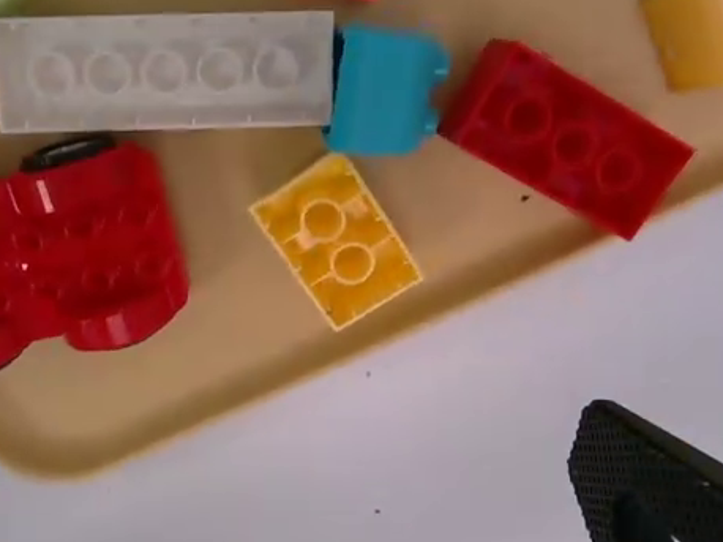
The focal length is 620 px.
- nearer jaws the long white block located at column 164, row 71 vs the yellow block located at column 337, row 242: the yellow block
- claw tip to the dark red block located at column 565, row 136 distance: 0.130 m
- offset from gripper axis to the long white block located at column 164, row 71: 0.033 m to the left; 0.032 m up
